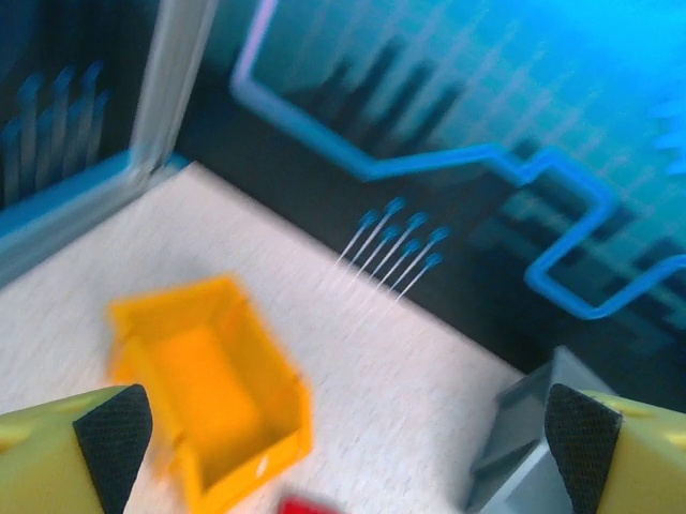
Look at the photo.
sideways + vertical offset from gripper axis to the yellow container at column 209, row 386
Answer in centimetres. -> Left 13.4 centimetres, down 22.0 centimetres.
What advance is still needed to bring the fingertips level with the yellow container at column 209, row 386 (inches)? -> 9.1 inches.
